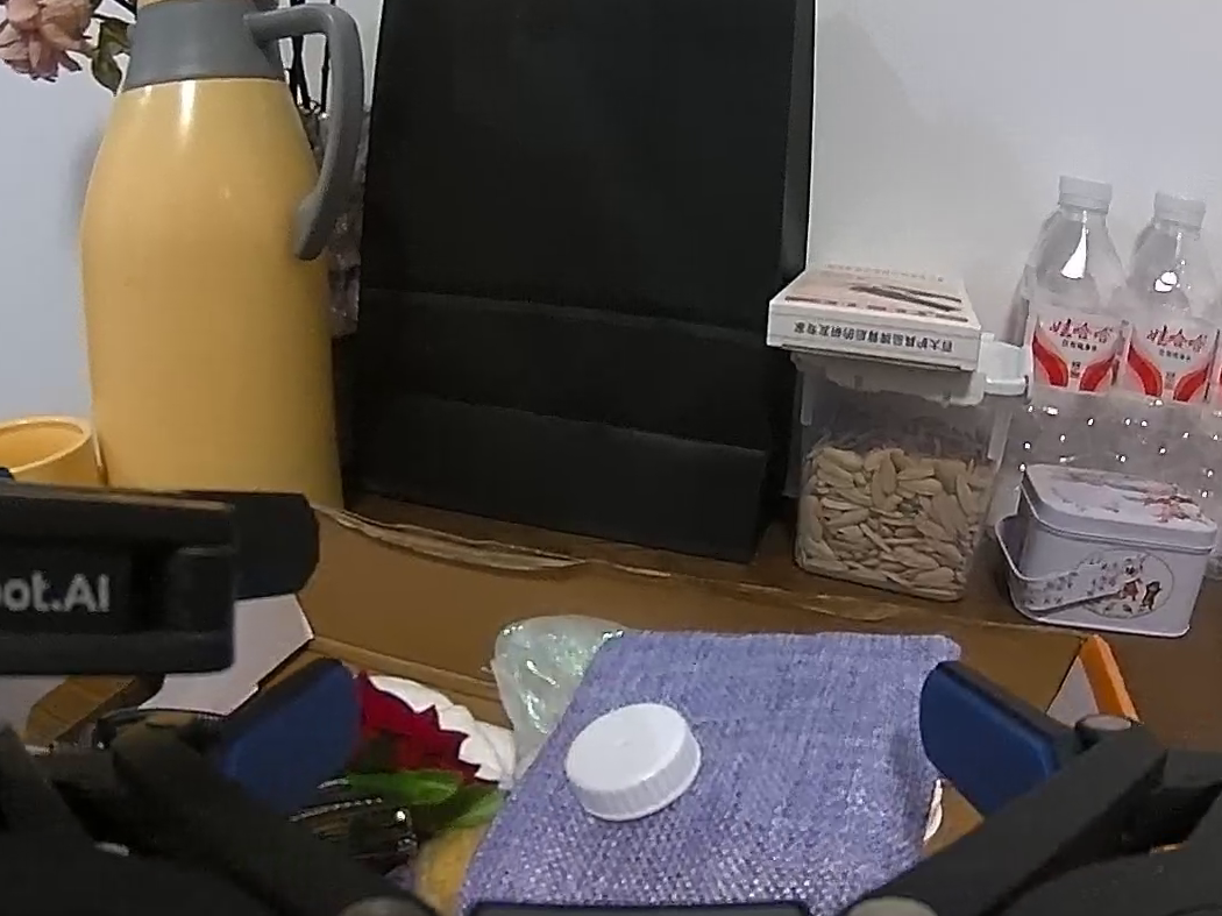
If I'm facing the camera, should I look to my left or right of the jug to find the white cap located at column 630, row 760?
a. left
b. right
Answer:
a. left
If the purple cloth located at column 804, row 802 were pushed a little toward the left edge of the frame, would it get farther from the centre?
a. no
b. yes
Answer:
a. no
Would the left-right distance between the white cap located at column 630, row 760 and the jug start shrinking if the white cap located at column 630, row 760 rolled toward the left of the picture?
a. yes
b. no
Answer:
a. yes
